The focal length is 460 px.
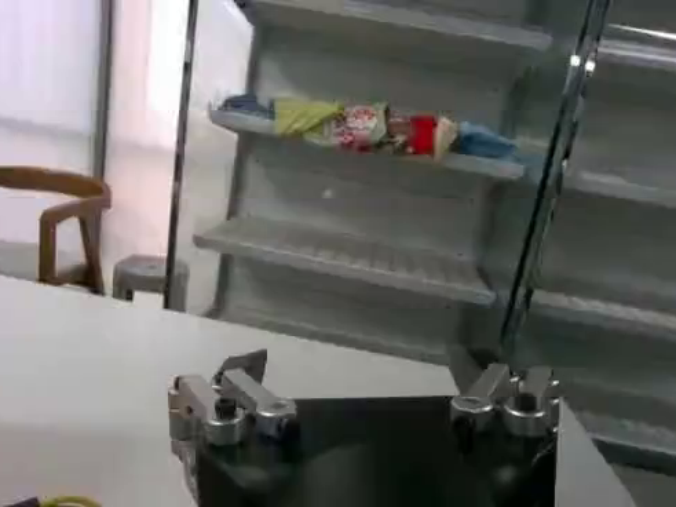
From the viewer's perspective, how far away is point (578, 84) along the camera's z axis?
1.05 meters

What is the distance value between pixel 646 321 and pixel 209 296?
1.36 m

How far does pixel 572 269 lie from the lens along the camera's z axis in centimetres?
134.1

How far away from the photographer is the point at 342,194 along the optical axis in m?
1.65

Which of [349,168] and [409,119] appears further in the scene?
[349,168]

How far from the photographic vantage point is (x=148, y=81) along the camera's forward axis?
1.91m

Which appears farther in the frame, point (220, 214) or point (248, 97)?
point (220, 214)

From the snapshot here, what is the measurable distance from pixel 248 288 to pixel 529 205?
1042 millimetres

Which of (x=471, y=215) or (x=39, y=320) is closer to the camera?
(x=39, y=320)

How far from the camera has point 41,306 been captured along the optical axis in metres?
0.61

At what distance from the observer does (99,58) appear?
75.18 inches

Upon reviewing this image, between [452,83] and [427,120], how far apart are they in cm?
40.9

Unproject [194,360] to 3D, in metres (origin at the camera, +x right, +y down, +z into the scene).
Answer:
(-0.168, 0.126, 0.538)

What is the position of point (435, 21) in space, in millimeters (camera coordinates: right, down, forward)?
(257, -606, 1192)

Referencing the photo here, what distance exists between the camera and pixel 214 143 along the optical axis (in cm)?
142.6

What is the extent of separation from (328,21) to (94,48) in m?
1.17

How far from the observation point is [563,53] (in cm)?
111.1

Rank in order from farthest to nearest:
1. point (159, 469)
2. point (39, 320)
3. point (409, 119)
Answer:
point (409, 119), point (39, 320), point (159, 469)

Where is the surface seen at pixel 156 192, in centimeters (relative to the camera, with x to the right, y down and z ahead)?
(-78.9, -26.5, 200.3)

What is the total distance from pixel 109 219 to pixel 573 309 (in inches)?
74.41

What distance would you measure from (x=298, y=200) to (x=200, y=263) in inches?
16.68

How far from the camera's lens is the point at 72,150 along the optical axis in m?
2.04

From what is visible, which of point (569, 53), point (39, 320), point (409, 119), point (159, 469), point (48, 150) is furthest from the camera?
point (48, 150)
